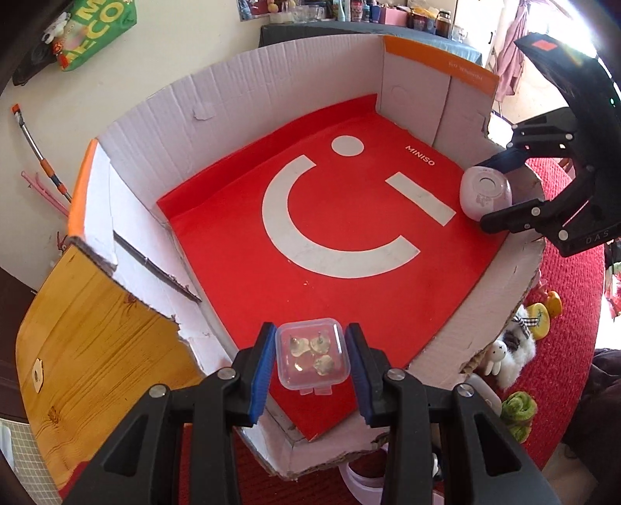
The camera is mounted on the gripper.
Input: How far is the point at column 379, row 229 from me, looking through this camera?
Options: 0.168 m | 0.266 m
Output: 0.168 m
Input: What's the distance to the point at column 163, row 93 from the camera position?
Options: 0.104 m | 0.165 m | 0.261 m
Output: 0.104 m
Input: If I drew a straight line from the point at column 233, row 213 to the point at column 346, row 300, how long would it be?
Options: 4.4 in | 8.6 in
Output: 4.4 in
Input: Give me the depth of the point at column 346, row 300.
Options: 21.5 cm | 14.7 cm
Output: 14.7 cm
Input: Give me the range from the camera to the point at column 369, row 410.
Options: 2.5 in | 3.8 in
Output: 2.5 in
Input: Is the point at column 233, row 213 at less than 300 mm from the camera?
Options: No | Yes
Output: Yes
